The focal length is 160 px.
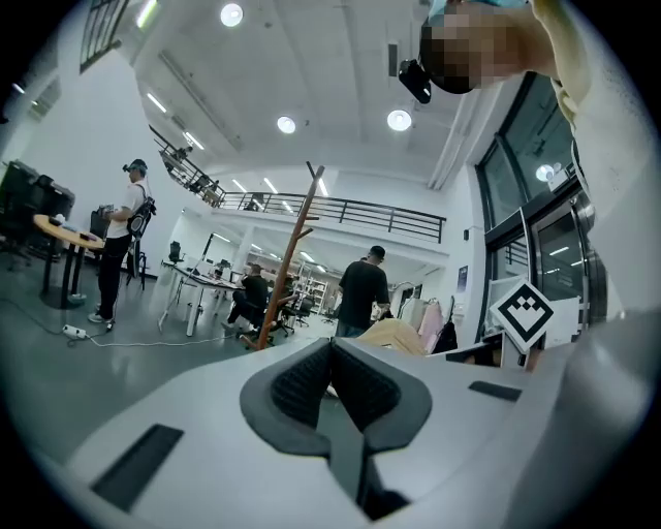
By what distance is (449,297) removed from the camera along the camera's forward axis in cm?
273.0

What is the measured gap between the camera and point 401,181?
4.424m

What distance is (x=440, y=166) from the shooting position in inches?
128.12

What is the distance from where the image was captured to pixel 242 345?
80.02 inches

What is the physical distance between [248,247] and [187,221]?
3.837m

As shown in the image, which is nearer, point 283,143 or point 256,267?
point 256,267

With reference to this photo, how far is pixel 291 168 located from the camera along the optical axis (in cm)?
586.7

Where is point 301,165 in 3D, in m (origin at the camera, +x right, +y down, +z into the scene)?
(-1.127, -3.811, 5.534)

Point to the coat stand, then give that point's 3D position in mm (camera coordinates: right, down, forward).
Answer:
(285,262), at (-187, 3, 647)

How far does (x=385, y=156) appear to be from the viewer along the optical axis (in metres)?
4.455

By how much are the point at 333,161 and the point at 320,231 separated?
117.49 inches

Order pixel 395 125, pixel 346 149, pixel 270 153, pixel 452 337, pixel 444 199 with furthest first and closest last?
pixel 270 153 → pixel 346 149 → pixel 444 199 → pixel 395 125 → pixel 452 337

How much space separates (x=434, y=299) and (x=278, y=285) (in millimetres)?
3050

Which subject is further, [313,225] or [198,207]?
[198,207]

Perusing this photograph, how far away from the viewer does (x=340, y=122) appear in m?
3.941

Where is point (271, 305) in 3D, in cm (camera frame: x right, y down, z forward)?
(-24.2, 17.8, 61.1)

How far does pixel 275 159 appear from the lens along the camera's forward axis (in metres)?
5.760

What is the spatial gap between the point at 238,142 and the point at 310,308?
7.904 meters
